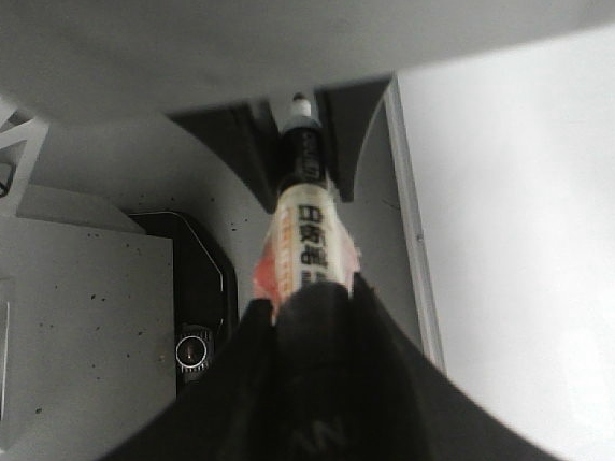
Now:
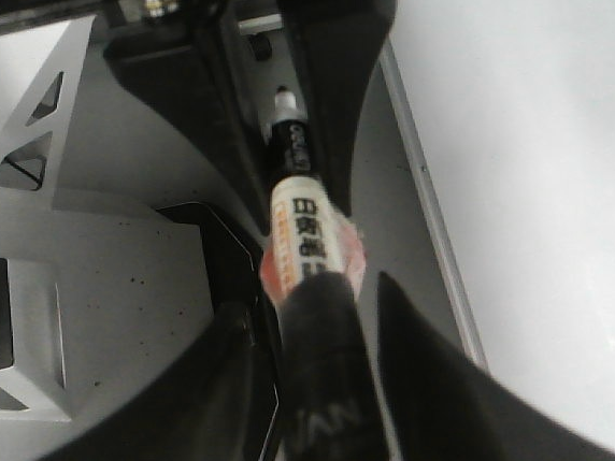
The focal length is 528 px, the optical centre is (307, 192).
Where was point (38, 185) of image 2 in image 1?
[3, 191]
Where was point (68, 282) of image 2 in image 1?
[21, 298]
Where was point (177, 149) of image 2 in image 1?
[161, 154]
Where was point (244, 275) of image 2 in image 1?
[212, 295]
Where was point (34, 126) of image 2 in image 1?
[8, 133]
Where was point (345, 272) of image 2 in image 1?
moved
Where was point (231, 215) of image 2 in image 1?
[207, 229]
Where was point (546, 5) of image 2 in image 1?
[571, 96]
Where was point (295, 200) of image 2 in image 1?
moved
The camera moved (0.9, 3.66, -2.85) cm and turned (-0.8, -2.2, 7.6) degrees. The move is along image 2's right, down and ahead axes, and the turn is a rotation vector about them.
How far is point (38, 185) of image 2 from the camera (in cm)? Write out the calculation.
Match in image 1: (3, 191)
Lens distortion: small
Corrected for the turn = (3, 191) rotated by (0.8, 2.2, -7.6) degrees = (31, 222)
Parallax in y = 222 - 185 = 37 px
Pixels from centre = 222 - 192 = 30 px
Depth = (focal length · move down - pixels from centre · move ahead) / parallax = (528 · 3.66 - 30 · (-2.85)) / 37 = (1932.48 - (-85.5)) / 37 = 2017.98 / 37 = 54.5 cm
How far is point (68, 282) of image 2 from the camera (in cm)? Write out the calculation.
Match in image 1: (21, 298)
Lens distortion: small
Corrected for the turn = (21, 298) rotated by (0.8, 2.2, -7.6) degrees = (63, 323)
Parallax in y = 323 - 282 = 41 px
Pixels from centre = 323 - 192 = 131 px
Depth = (focal length · move down - pixels from centre · move ahead) / parallax = (528 · 3.66 - 131 · (-2.85)) / 41 = (1932.48 - (-373.35)) / 41 = 2305.83 / 41 = 56.2 cm
